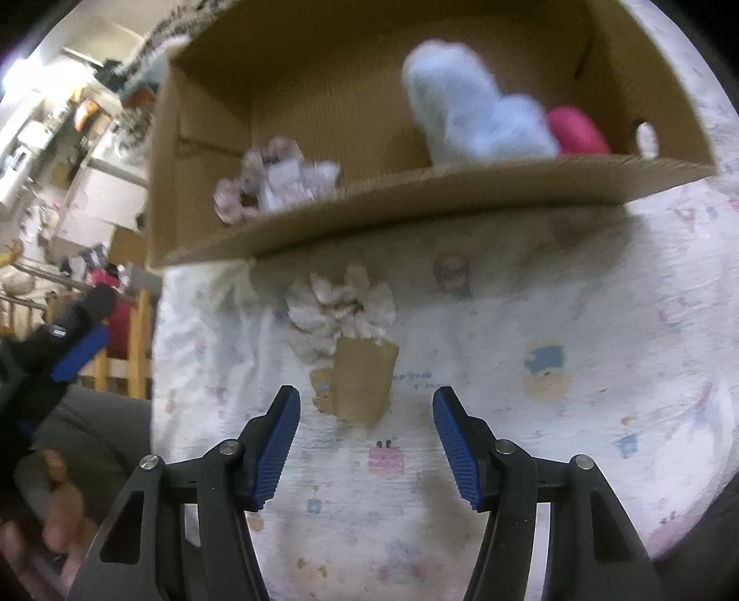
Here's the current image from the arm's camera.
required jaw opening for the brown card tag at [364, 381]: 3.3 centimetres
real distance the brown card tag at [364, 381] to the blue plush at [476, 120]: 13.4 centimetres
